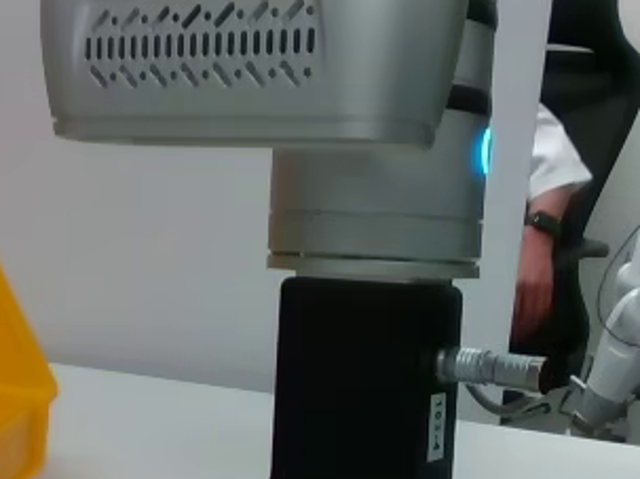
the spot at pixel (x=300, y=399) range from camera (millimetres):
310
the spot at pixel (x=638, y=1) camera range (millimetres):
2542
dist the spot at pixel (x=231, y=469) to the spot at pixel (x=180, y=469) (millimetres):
27
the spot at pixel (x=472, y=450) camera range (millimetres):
735
